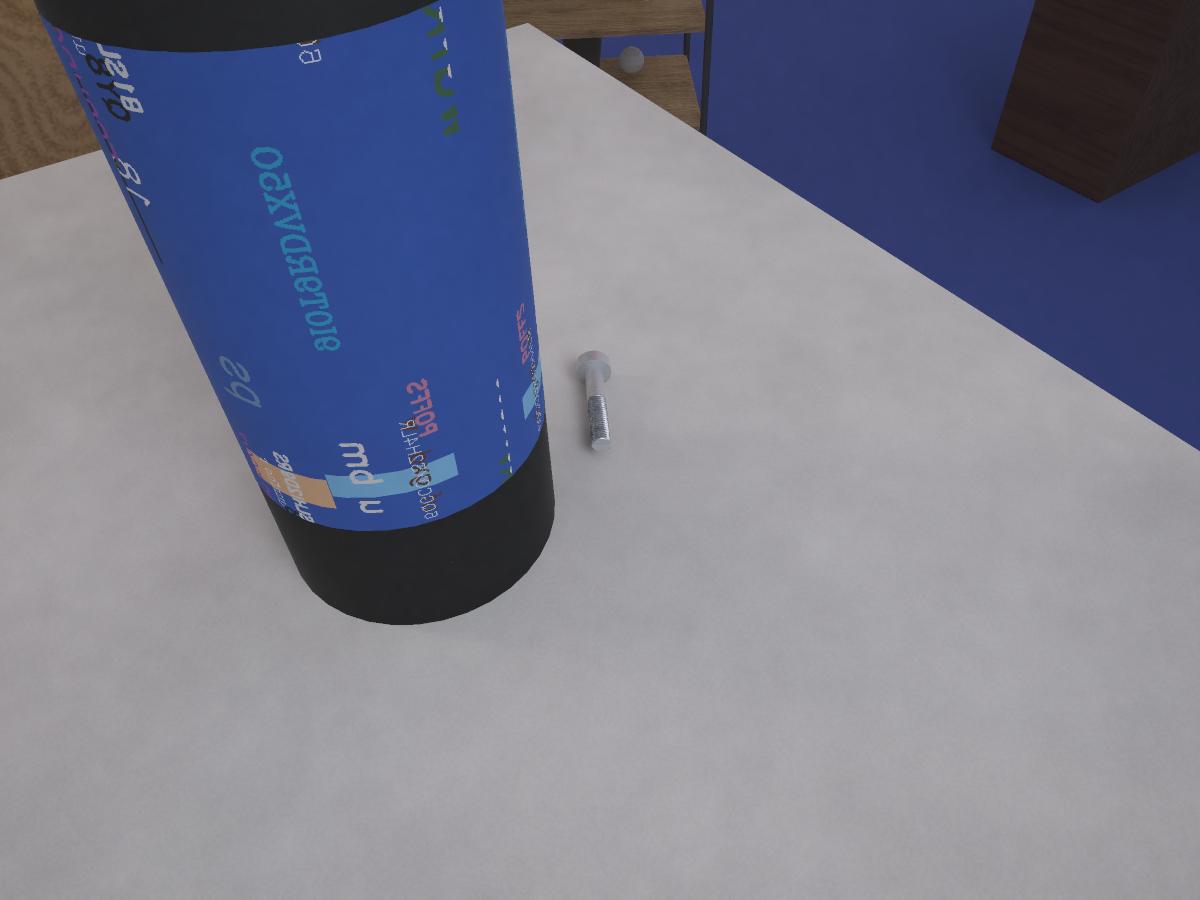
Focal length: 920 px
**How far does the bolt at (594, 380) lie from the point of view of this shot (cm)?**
28.9 cm

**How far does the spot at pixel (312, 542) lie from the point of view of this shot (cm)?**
22.1 cm

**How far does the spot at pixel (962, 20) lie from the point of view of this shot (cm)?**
244.9 cm

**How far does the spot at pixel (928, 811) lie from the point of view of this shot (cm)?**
20.2 cm

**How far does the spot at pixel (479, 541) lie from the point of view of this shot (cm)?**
22.5 cm

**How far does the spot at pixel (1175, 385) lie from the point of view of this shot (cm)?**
147.4 cm

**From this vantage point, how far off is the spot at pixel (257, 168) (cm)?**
14.3 cm

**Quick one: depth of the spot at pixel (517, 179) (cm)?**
18.3 cm

